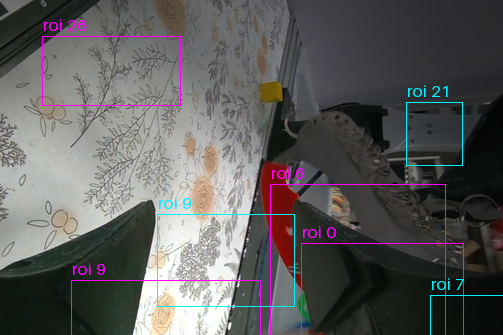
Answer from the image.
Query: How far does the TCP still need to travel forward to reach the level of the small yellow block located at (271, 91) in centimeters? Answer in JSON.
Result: {"answer_cm": 29.2}
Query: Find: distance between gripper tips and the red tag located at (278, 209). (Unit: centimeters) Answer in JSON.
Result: {"answer_cm": 7.2}
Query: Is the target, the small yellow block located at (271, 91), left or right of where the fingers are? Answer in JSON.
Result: {"answer": "right"}
